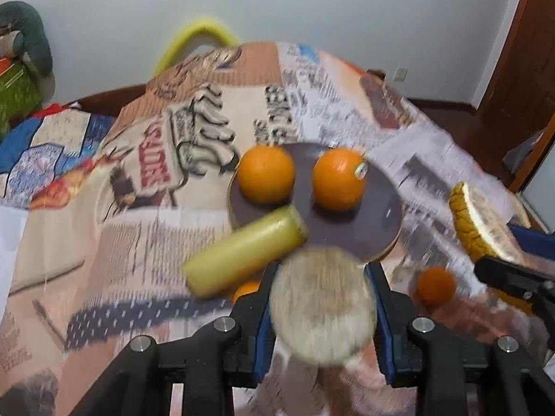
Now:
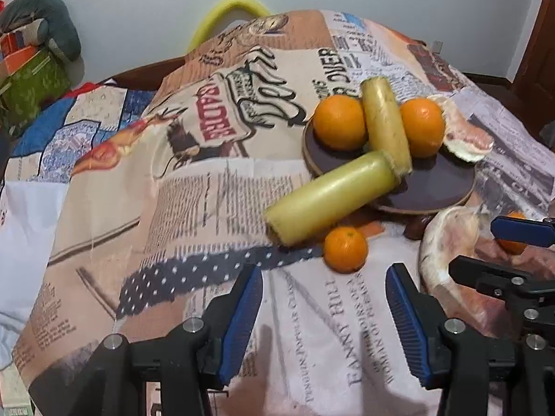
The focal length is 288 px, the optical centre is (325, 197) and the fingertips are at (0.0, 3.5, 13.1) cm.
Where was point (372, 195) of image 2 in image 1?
[279, 252]
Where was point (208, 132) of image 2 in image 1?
[146, 179]
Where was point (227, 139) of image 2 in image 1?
[160, 188]
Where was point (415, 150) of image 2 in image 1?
[327, 206]
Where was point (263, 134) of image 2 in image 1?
[194, 183]
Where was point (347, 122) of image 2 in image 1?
[269, 175]
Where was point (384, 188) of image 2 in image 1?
[290, 246]
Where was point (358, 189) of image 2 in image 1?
[266, 247]
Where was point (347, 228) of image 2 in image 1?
[253, 283]
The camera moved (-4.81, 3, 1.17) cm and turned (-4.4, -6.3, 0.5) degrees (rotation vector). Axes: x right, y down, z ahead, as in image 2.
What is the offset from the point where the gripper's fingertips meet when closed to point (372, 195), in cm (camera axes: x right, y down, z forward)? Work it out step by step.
Same point in image 1: (279, 252)
Lens distortion: small
Corrected for the turn = (279, 252) rotated by (4.4, 6.3, -0.5) degrees = (312, 229)
Disparity in x = 312 - 372 = -60 px
Pixels from centre = 312 - 325 = -13 px
Depth = (focal length × move right - pixels from centre × move ahead) / disparity = (288 × (-4.81) - (-13) × 1.17) / (-60) = (-1385.28 - (-15.21)) / (-60) = -1370.07 / (-60) = 22.8 cm
Right of the camera = (x - centre x) × depth / focal length = (372 - 325) × 22.8 / 288 = 3.7 cm
Down from the camera = (y - centre y) × depth / focal length = (195 - 197) × 22.8 / 288 = -0.2 cm
From the fingertips = (right, down, depth) - fingertips = (3.7, -0.2, 22.8) - (0.0, 3.5, 13.1) = (3.7, -3.7, 9.7) cm
Between the fingers? no
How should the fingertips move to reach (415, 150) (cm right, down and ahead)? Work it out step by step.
Same point in image 1: (327, 206)
Lens distortion: too large to triangulate
Depth ≈ 28.6 cm
Right of the camera ≈ 9.3 cm
Down from the camera ≈ -4.9 cm
From the fingertips = (right, down, depth) - fingertips = (9.3, -4.9, 28.6) - (0.0, 3.5, 13.1) = (9.3, -8.4, 15.5) cm
Between the fingers? no
